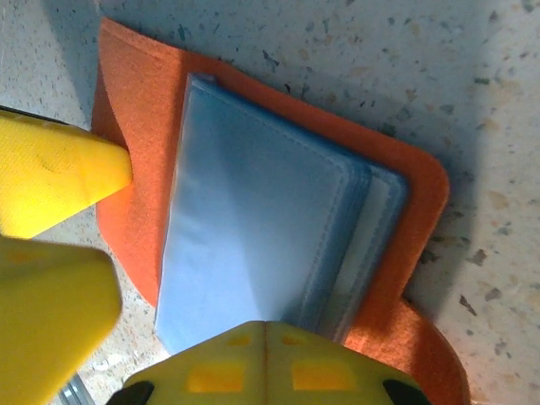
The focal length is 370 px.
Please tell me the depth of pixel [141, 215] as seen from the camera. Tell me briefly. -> About 15cm from the camera.
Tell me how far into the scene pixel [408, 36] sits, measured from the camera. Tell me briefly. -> Close to 7cm.
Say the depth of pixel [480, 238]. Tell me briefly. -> 7cm.
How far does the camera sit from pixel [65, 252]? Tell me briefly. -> Estimated at 6cm.
